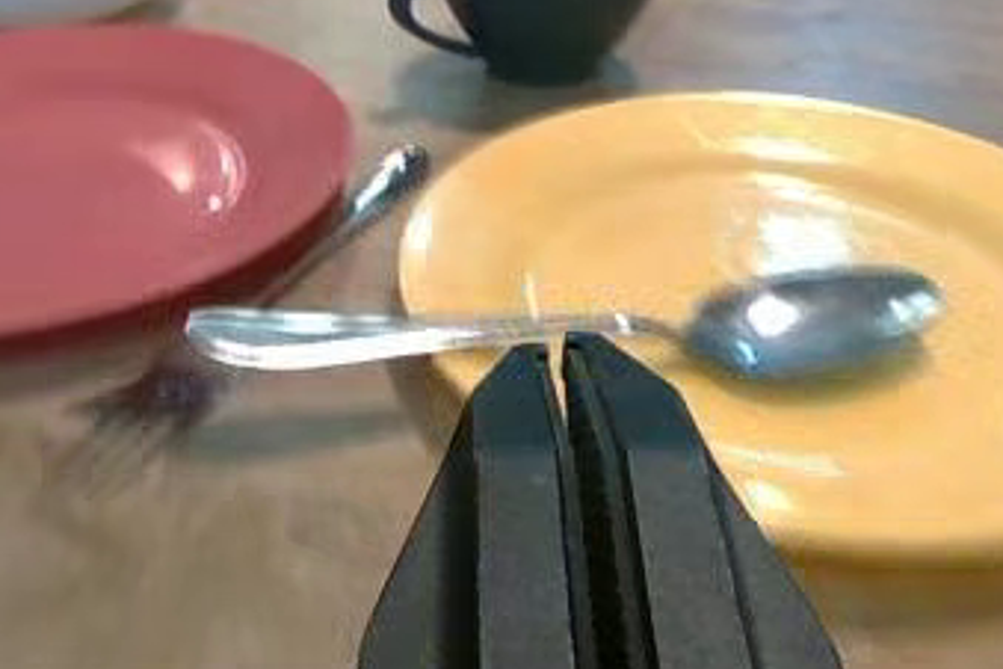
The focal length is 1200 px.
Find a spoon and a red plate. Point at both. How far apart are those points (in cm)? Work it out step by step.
Spoon: at (835, 318), depth ≈ 30.0 cm
Red plate: at (34, 179), depth ≈ 40.9 cm
Gap across the image ≈ 24.0 cm
Depth gap = 40.9 - 30.0 = 10.9 cm
Total distance = √(gap across the image² + depth gap²) = √(24.0² + 10.9²) = 26.4 cm
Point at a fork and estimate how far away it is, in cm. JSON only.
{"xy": [179, 386], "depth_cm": 31.2}
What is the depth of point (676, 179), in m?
0.38
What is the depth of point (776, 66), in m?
0.50
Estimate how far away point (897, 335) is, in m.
0.30
